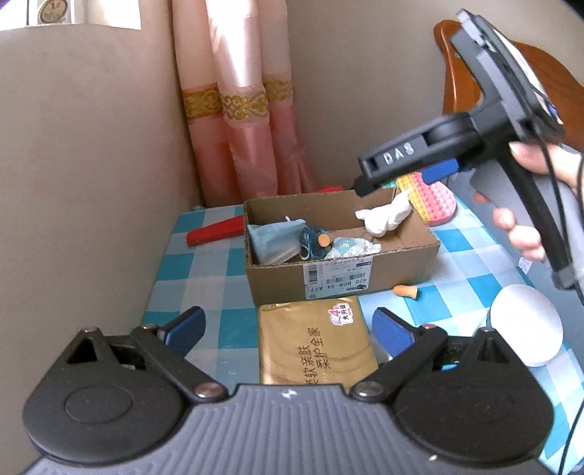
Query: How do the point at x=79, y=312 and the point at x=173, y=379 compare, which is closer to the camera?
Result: The point at x=173, y=379
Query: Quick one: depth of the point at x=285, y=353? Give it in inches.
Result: Approx. 8.1in
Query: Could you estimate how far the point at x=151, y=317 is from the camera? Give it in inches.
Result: Approx. 12.2in
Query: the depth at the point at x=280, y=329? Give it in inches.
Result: Approx. 8.8in
